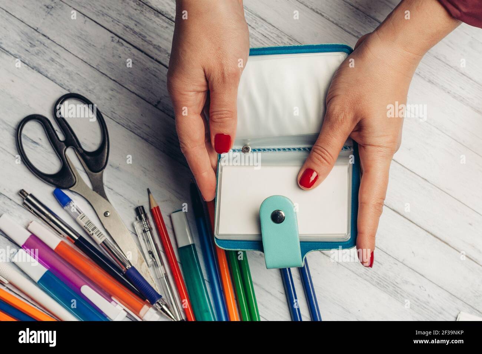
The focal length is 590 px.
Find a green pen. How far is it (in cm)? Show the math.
Pixel: (192, 267)
Edge pixels: (176, 211), (205, 320)
Size in the image = √((205 - 176)² + (320 - 211)²) = 113 px
Actual size ≈ 9.0 cm
Depth = focal length · actual size / size in the image = 590 · 9.0 / 113 = 47.0 cm
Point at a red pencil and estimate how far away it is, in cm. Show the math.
Pixel: (170, 257)
Edge pixels: (147, 188), (192, 320)
Size in the image = √((192 - 147)² + (320 - 188)²) = 139 px
Actual size ≈ 11.3 cm
Depth = focal length · actual size / size in the image = 590 · 11.3 / 139 = 48.0 cm
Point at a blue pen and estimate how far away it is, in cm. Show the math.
Pixel: (208, 256)
Edge pixels: (192, 183), (223, 320)
Size in the image = √((223 - 192)² + (320 - 183)²) = 140 px
Actual size ≈ 11.4 cm
Depth = focal length · actual size / size in the image = 590 · 11.4 / 140 = 48.0 cm
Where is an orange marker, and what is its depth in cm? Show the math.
Pixel: (95, 274)
Edge pixels: (30, 224), (155, 320)
Size in the image = √((155 - 30)² + (320 - 224)²) = 158 px
Actual size ≈ 12.6 cm
Depth = focal length · actual size / size in the image = 590 · 12.6 / 158 = 47.1 cm
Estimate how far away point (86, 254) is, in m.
0.469
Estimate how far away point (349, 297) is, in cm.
48.5
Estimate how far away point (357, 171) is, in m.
0.413
